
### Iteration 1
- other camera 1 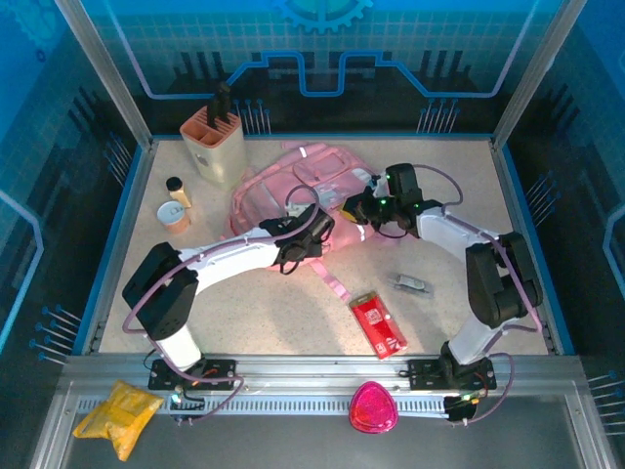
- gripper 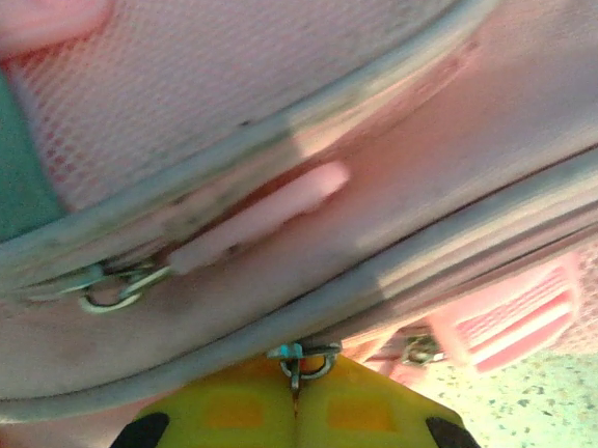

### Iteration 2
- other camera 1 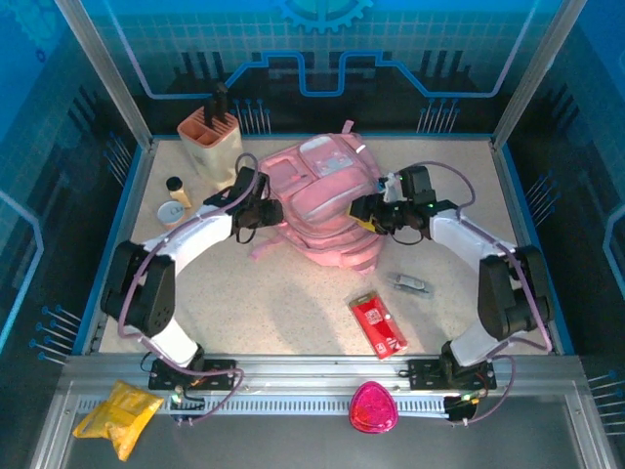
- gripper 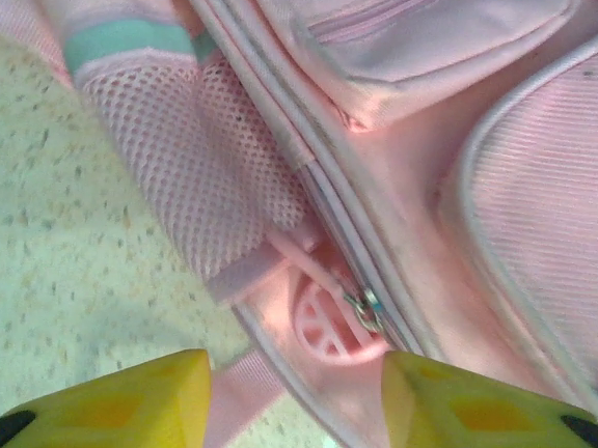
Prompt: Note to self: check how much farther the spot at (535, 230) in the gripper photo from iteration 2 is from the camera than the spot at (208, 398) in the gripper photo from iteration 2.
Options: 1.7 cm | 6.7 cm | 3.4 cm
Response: 3.4 cm

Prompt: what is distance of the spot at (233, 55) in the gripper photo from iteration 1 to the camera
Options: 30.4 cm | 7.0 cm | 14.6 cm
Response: 7.0 cm

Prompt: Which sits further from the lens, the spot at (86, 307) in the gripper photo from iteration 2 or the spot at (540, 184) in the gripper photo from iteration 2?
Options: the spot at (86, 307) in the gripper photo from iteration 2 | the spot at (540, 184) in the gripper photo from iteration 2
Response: the spot at (86, 307) in the gripper photo from iteration 2

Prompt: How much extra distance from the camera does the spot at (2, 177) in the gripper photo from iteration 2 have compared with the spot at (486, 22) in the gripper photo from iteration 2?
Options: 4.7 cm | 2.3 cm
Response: 2.3 cm

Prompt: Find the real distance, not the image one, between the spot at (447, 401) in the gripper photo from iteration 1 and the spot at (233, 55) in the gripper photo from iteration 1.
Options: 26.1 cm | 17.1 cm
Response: 17.1 cm

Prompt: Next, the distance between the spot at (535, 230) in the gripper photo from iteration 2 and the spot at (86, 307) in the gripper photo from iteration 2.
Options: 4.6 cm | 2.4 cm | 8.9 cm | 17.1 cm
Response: 17.1 cm

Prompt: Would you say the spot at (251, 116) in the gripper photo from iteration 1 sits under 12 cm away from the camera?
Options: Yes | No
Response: Yes

